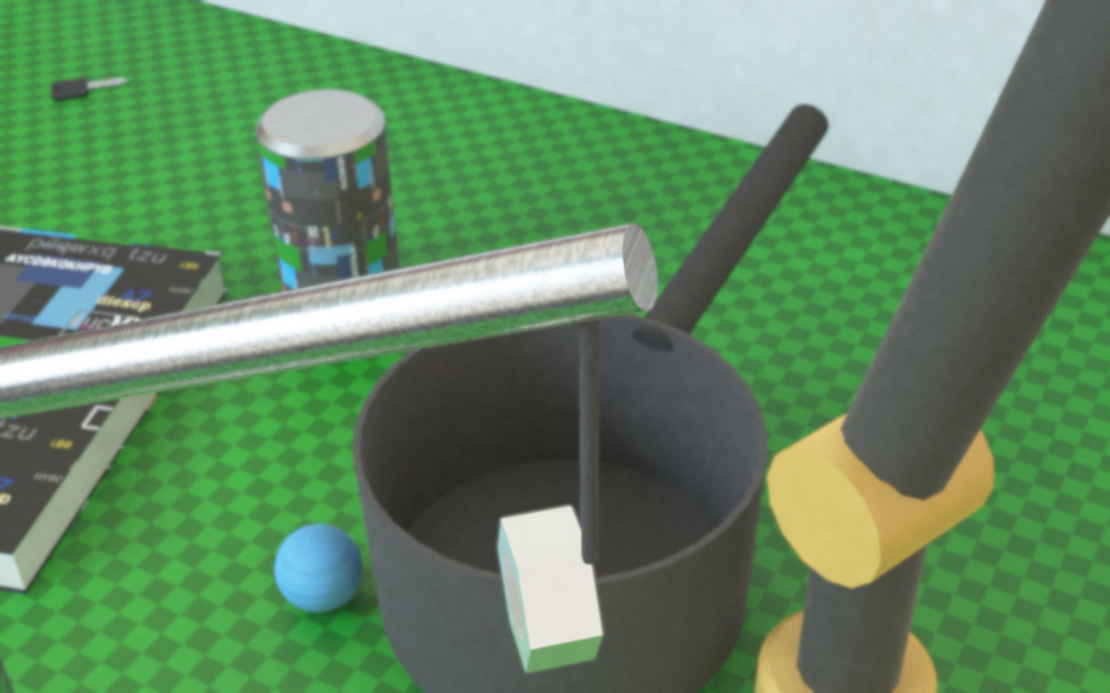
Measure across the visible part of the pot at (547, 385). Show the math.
Physical span: about 16.1 cm
Endpoints: (397, 360), (765, 423)
Apparent span = sqrt((765 - 397)^2 + (423 - 360)^2) = 373 px
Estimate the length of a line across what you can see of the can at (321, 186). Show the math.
Physical span: about 6.4 cm
Endpoints: (266, 196), (389, 176)
Apparent span = sqrt((389 - 266)^2 + (196 - 176)^2) = 125 px
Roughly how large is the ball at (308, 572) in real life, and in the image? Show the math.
Physical span: about 3.7 cm
Endpoints: (279, 587), (357, 548)
Apparent span = sqrt((357 - 279)^2 + (587 - 548)^2) = 87 px
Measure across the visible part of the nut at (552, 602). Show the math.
Physical span: about 2.9 cm
Endpoints: (536, 512), (564, 664)
Apparent span = sqrt((564 - 536)^2 + (664 - 512)^2) = 155 px
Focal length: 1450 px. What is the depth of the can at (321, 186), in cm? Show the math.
Distance = focal length * physical span / apparent span = 1450 * 6.4 / 125 = 74.2 cm
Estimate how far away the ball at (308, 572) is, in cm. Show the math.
Distance = focal length * physical span / apparent span = 1450 * 3.7 / 87 = 61.7 cm
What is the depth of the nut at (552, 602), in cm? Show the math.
Distance = focal length * physical span / apparent span = 1450 * 2.9 / 155 = 27.1 cm
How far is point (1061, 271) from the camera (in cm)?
40.0
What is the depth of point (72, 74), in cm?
104.4
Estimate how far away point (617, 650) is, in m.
0.560
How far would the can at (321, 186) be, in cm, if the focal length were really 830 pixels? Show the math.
Distance = focal length * physical span / apparent span = 830 * 6.4 / 125 = 42.5 cm
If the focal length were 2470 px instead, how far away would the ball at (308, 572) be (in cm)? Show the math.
Distance = focal length * physical span / apparent span = 2470 * 3.7 / 87 = 105.0 cm
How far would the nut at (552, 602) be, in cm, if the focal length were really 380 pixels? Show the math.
Distance = focal length * physical span / apparent span = 380 * 2.9 / 155 = 7.1 cm
